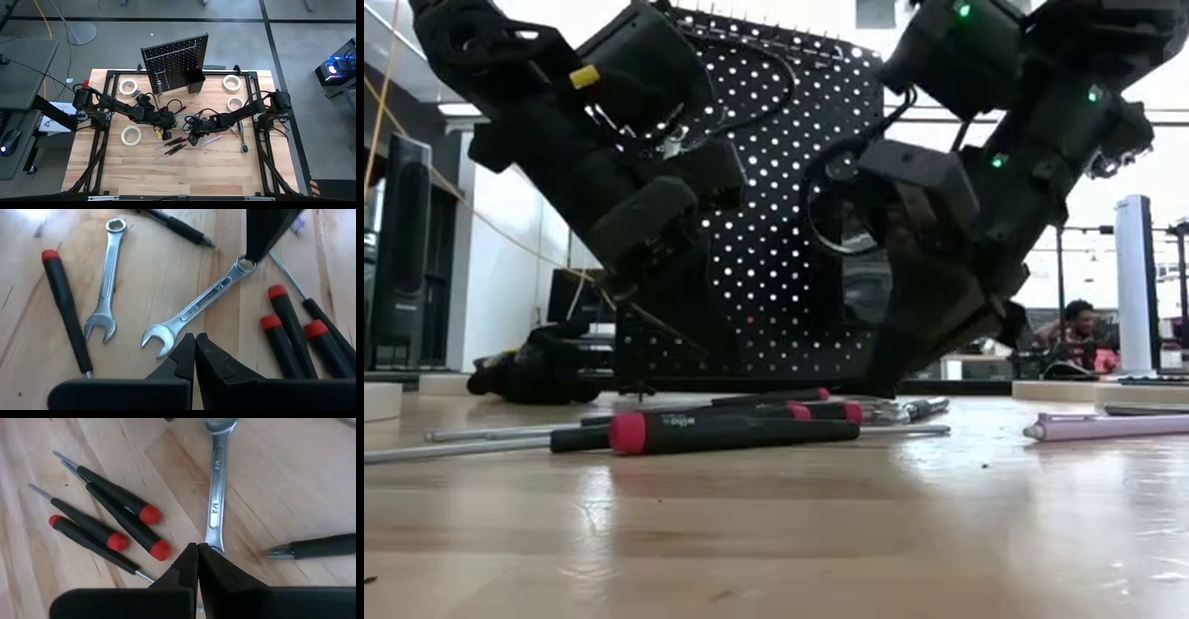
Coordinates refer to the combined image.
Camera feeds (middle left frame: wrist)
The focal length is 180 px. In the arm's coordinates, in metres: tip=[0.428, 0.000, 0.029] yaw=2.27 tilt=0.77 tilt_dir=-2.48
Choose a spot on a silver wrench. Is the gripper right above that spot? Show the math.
Silver wrench: at (194, 306)
Going straight down, the gripper lands at: (191, 353)
Offset right in the image: about 0.004 m
Offset up in the image: about 0.039 m
Image right, in the arm's axes = (cos(yaw), sin(yaw)) = (cos(2.27), sin(2.27)) = (-0.644, 0.765)
Image up, in the arm's axes = (-sin(yaw), cos(yaw)) = (-0.765, -0.644)
Move = offset right * image right + offset up * image up = 0.004 * (-0.644, 0.765) + 0.039 * (-0.765, -0.644) = (-0.032, -0.022) m
Goal = tip + move = (0.428, 0.000) + (-0.032, -0.022) = (0.396, -0.022) m
Length of the move = sqrt((-0.032)^2 + (-0.022)^2) = 0.039 m
Lined up (within 0.02 m)? 0.039 >= 0.02, so no
